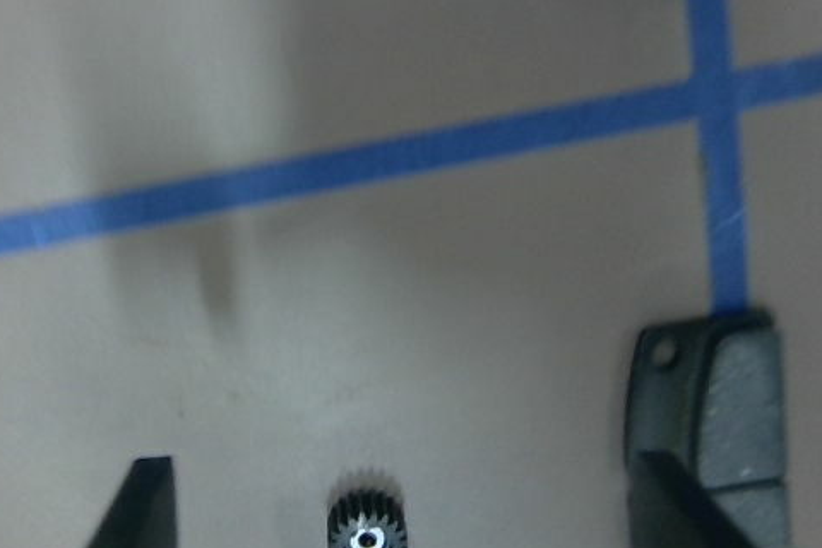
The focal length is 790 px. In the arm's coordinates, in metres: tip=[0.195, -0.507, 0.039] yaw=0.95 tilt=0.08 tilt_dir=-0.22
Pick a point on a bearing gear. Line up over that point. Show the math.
Bearing gear: pixel (369, 538)
Going straight down, the gripper lands at: (379, 374)
Gap right in the picture ≈ -0.003 m
Gap up in the picture ≈ -0.047 m
Picture right, in the arm's axes = (cos(yaw), sin(yaw)) = (cos(0.95), sin(0.95)) = (0.582, 0.813)
Picture up, in the arm's axes = (-sin(yaw), cos(yaw)) = (-0.813, 0.582)
Move = gap right * picture right + gap up * picture up = -0.003 * (0.582, 0.813) + (-0.047) * (-0.813, 0.582) = (0.036, -0.030) m
Target = tip + move = (0.195, -0.507) + (0.036, -0.030) = (0.231, -0.537) m
Distance to move = sqrt(0.036^2 + (-0.030)^2) = 0.047 m
Lined up to begin with (within 0.02 m)? 0.047 >= 0.02, so no
